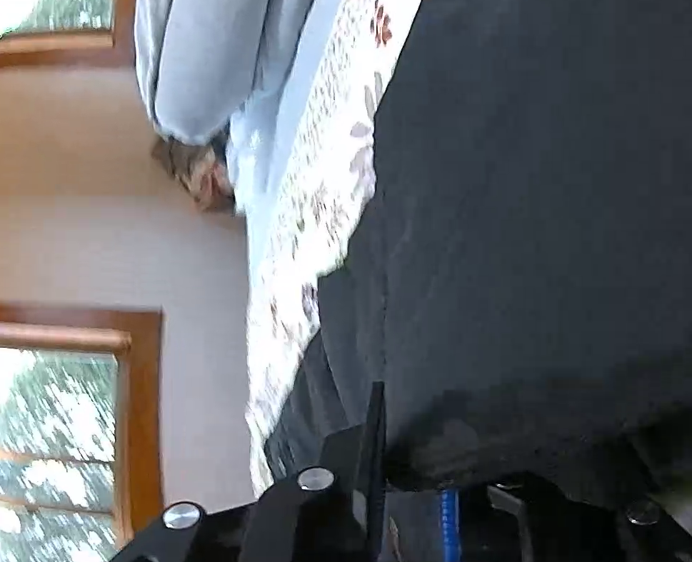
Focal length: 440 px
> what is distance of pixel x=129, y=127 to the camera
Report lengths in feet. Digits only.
6.9
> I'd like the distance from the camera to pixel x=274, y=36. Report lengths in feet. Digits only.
2.9
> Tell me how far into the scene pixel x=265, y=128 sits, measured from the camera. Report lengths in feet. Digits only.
3.6
